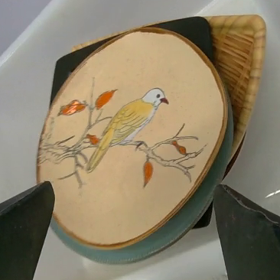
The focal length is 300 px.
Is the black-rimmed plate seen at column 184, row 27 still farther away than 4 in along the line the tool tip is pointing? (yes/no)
yes

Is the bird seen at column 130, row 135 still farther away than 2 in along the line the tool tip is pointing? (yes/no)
yes

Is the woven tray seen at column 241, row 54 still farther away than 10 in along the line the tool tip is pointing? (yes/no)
no

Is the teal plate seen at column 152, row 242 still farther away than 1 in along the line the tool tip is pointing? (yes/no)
no

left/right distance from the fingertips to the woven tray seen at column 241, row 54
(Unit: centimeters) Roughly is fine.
9 cm to the right

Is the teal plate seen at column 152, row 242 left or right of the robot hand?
right

